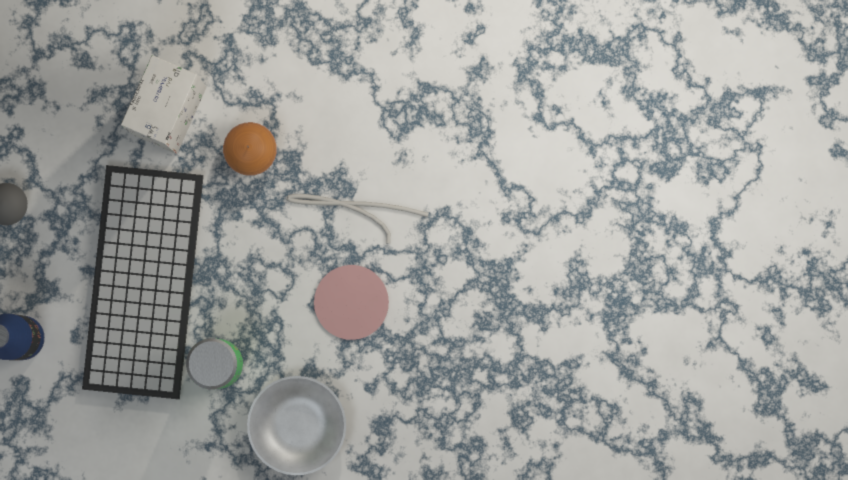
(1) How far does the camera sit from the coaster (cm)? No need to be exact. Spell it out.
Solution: Three hundred sixty-three centimetres
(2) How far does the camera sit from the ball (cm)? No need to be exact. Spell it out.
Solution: Three hundred fifty-eight centimetres
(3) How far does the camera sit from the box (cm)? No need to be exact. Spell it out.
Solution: Three hundred forty-eight centimetres
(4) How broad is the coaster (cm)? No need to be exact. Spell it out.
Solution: Ten centimetres
